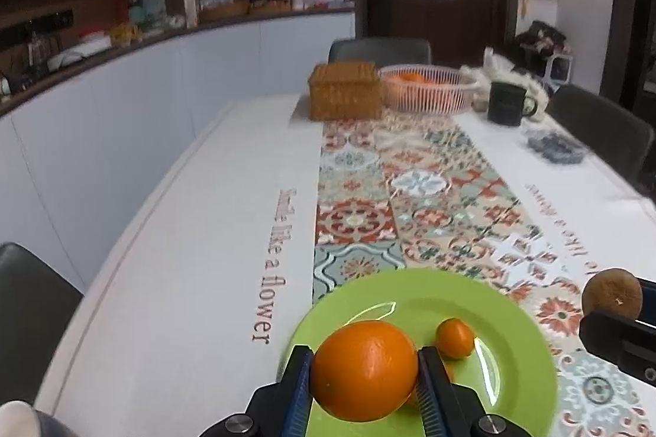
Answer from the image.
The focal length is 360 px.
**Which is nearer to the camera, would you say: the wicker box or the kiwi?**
The kiwi.

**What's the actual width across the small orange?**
Approx. 0.032 metres.

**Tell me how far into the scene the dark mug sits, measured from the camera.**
Approx. 0.717 metres.

